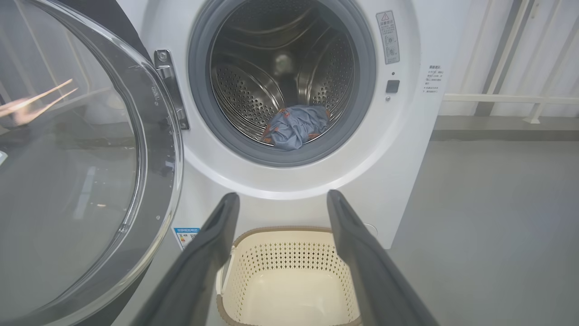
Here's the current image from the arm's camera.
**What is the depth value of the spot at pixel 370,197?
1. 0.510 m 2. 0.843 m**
1

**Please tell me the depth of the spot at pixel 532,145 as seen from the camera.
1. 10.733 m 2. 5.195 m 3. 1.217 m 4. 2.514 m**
3

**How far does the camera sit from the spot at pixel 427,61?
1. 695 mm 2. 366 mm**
2

